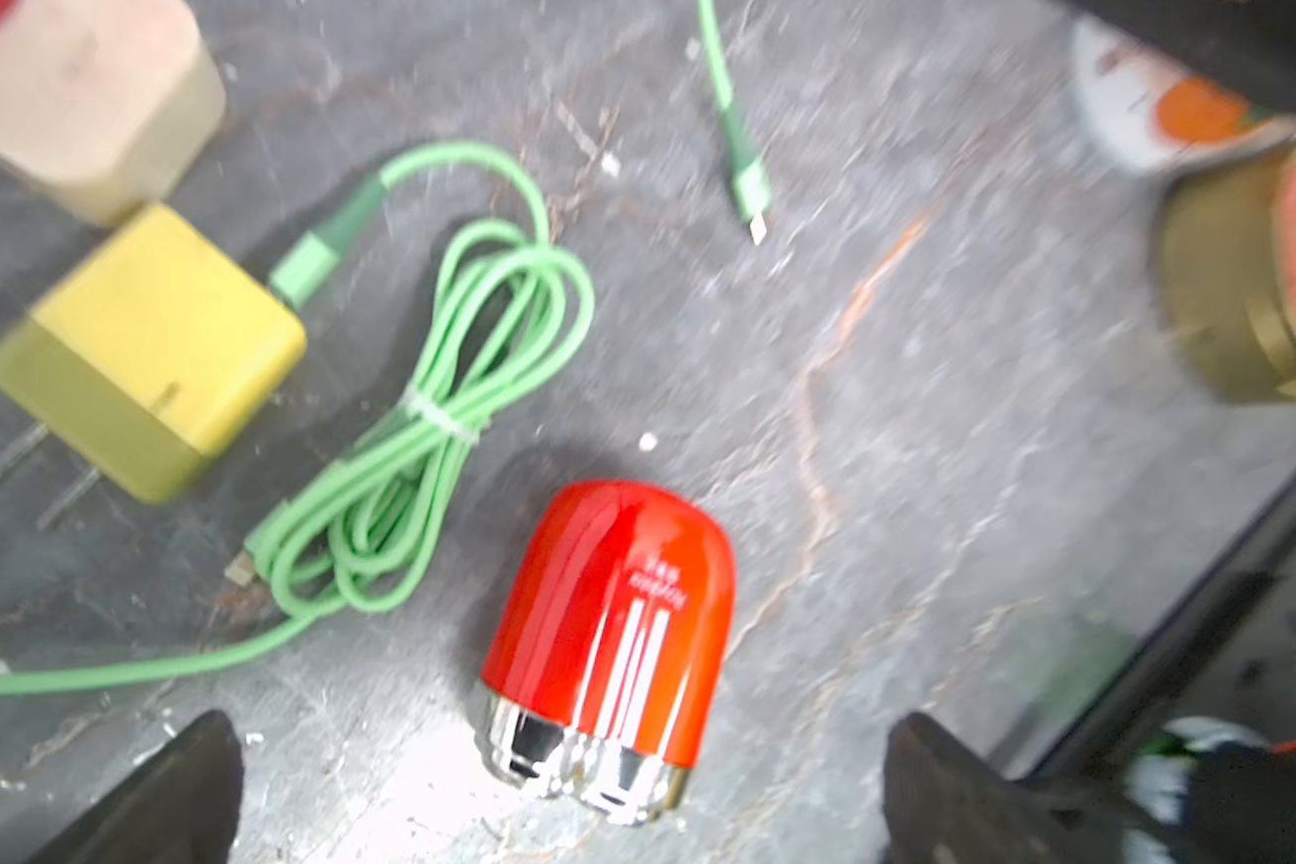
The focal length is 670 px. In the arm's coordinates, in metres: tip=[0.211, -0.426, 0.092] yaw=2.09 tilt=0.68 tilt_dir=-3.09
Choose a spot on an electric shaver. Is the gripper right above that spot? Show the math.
Electric shaver: pixel (607, 641)
Going straight down, the gripper lands at: (452, 606)
Gap right in the picture ≈ 0.029 m
Gap up in the picture ≈ -0.004 m
Picture right, in the arm's axes = (cos(yaw), sin(yaw)) = (cos(2.09), sin(2.09)) = (-0.496, 0.868)
Picture up, in the arm's axes = (-sin(yaw), cos(yaw)) = (-0.868, -0.496)
Move = gap right × picture right + gap up × picture up = 0.029 × (-0.496, 0.868) + (-0.004) × (-0.868, -0.496) = (-0.011, 0.027) m
Goal = tip + move = (0.211, -0.426) + (-0.011, 0.027) = (0.200, -0.399) m
Length of the move = √((-0.011)² + 0.027²) = 0.029 m
Lined up (within 0.02 m)? 0.029 ≥ 0.02, so no
